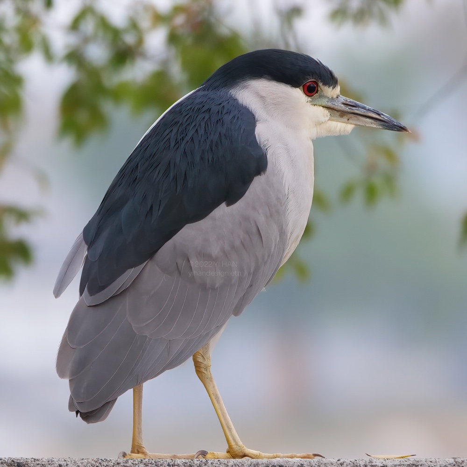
- Distance of the point at [255, 180] relative to the bird @ [199, 231]?
- 2.8 in
- Distance of the point at [104, 283] relative to the point at [136, 316]?
- 1.5 in
- Please tell me the depth of the bird as seen from the camera.
- 33.2 in
- What's the depth of the point at [104, 283] in this frame?
- 32.3 in
- At what distance from the camera does the point at [255, 180] appear?
- 34.0 in
